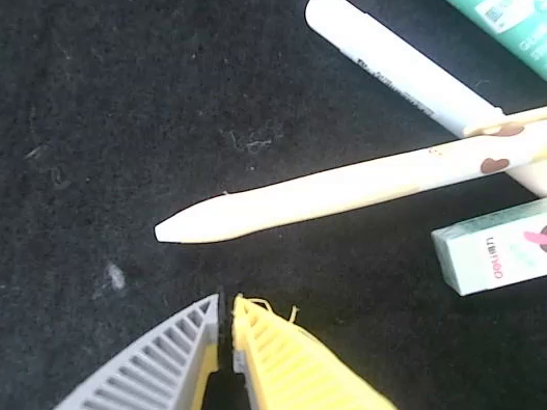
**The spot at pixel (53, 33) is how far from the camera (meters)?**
The depth is 0.162 meters.

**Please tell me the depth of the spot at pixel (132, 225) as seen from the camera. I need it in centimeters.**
It's about 16.2 centimeters away.

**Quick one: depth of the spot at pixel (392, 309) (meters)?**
Roughly 0.160 meters.

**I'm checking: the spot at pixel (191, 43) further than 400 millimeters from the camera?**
No.

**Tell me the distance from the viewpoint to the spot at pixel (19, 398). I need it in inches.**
The camera is 6.1 inches from the spot at pixel (19, 398).

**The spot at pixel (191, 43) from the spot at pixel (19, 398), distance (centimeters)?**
roughly 13.4 centimeters

